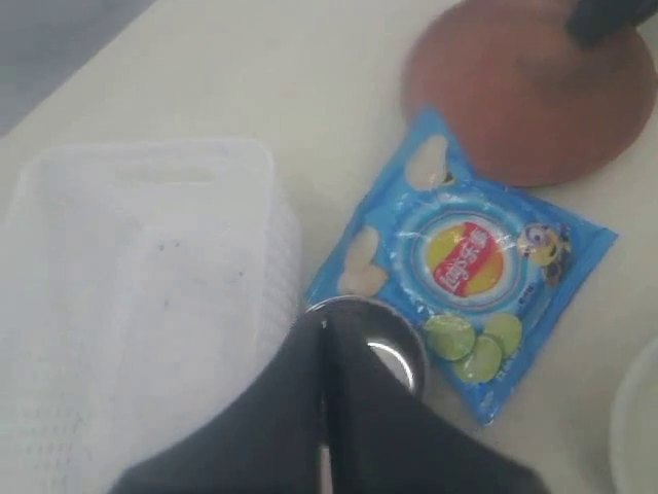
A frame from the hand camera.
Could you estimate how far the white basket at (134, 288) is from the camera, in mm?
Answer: It's roughly 343 millimetres from the lens.
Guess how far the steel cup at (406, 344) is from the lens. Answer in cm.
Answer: Somewhere near 24.8 centimetres.
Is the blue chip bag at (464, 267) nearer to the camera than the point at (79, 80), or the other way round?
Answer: I'd say the blue chip bag at (464, 267).
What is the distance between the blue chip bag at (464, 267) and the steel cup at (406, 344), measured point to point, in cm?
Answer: Roughly 5.1 centimetres.
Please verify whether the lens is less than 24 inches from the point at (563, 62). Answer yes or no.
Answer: yes
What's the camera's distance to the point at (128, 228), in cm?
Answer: Roughly 34.6 centimetres.
